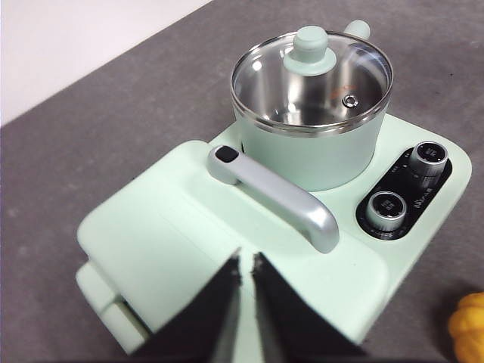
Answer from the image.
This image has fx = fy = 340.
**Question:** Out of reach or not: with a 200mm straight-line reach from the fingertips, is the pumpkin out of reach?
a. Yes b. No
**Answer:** a

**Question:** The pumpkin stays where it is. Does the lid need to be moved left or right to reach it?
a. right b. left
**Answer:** a

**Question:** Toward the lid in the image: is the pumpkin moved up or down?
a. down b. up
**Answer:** b

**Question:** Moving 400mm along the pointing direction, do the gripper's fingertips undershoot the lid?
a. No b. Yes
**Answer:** a

